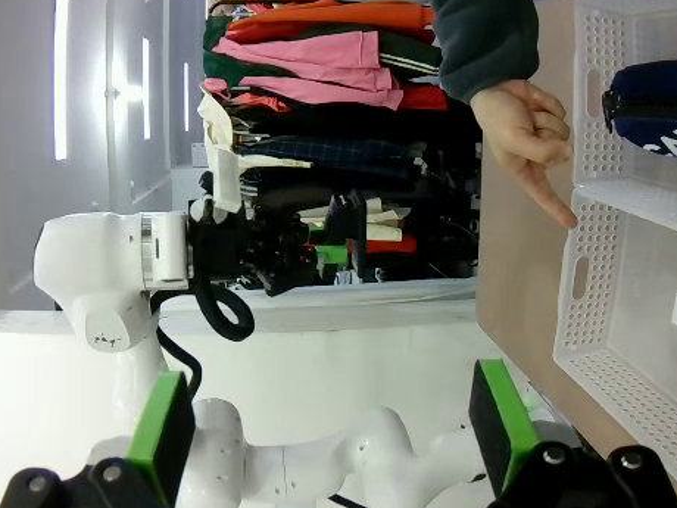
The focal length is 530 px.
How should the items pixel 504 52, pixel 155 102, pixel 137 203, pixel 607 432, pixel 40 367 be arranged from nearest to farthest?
pixel 504 52, pixel 607 432, pixel 40 367, pixel 137 203, pixel 155 102

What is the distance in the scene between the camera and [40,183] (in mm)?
2575

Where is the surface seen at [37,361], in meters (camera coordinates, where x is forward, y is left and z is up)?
(1.769, 1.128, -0.420)

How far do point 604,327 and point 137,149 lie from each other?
4.419 meters

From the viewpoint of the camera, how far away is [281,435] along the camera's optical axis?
202.6 centimetres

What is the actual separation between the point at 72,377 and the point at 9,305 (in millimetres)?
739

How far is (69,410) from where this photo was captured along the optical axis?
180.7cm

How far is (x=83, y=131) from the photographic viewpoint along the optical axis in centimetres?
317.0

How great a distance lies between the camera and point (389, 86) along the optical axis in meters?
1.736

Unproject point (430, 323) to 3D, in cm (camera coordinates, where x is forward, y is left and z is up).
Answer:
(203.5, -35.5, -26.9)

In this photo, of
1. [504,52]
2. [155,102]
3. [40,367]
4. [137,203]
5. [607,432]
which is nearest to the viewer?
[504,52]

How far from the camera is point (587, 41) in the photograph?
506 millimetres

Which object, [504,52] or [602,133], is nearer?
[504,52]

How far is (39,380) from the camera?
5.840ft

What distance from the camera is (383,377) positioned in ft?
6.707

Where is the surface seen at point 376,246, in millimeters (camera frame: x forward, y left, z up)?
(2044, -144, 28)

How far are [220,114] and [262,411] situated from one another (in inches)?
44.54

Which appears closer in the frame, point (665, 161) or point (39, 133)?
point (665, 161)

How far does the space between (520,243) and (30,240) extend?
2.477 m

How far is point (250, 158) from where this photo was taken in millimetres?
1854

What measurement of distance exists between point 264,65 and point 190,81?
4.235 metres

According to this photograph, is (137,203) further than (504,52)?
Yes

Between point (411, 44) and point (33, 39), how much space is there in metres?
2.050
